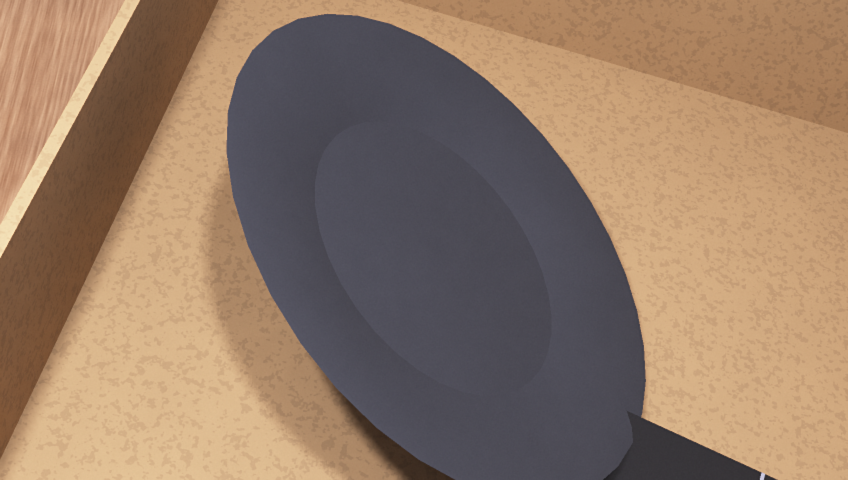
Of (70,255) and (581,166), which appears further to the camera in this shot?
(581,166)

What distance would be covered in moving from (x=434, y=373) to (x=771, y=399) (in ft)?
0.603

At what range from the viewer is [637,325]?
0.627 m

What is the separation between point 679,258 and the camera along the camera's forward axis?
2.191 ft

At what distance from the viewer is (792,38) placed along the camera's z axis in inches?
28.47

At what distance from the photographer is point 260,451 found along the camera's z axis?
544 millimetres

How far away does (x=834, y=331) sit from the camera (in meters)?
0.658

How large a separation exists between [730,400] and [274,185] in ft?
0.799

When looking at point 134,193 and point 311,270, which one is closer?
point 311,270

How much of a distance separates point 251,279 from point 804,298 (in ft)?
0.906

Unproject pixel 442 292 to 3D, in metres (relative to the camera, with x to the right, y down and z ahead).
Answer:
(0.008, 0.022, 0.558)

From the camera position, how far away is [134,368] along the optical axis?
1.826ft

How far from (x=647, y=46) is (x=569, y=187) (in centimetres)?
13.5

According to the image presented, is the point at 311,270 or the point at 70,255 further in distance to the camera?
the point at 70,255

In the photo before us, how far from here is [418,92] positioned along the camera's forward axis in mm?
612

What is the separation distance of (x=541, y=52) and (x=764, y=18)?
122mm

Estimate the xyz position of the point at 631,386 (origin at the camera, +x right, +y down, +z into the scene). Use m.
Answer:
(0.093, 0.066, 0.599)

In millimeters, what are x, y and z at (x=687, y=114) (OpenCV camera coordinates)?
(146, -70, 742)

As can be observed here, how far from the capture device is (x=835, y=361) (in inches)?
25.41

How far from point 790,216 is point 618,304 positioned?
135 mm

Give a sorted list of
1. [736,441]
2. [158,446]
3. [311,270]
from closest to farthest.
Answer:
1. [311,270]
2. [158,446]
3. [736,441]

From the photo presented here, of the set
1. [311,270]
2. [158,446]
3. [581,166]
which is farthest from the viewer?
[581,166]

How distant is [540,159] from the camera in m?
0.648
